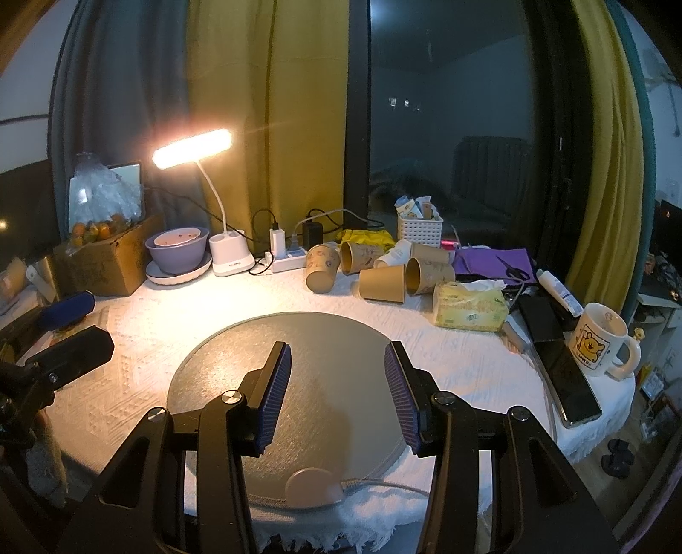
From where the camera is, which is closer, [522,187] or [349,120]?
[349,120]

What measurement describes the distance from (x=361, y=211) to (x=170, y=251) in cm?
48.4

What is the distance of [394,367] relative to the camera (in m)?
0.105

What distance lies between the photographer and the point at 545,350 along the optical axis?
0.300 m

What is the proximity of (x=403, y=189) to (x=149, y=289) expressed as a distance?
0.718 metres

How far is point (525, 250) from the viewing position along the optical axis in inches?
21.14

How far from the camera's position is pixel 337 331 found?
0.394 meters

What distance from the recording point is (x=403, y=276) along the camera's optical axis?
0.433 metres

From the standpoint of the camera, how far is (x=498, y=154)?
2.520 feet

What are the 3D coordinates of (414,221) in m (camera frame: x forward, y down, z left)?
(0.560, -0.129, -0.173)

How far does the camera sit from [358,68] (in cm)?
50.4

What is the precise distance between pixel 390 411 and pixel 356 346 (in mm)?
118

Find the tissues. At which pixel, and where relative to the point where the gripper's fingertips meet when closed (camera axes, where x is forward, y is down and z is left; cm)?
[469,308], offset (24.0, 0.9, -20.3)

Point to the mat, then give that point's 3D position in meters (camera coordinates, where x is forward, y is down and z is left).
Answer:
(299,341), at (0.373, 0.091, 0.056)

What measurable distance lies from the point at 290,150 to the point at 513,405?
62.3 centimetres

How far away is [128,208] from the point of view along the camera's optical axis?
474 millimetres

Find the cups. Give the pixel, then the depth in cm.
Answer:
[382, 284], 44.9 cm

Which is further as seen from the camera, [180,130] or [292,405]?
[180,130]

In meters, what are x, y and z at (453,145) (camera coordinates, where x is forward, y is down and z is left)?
(0.700, -0.426, -0.369)

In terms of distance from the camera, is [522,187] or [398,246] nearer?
[398,246]
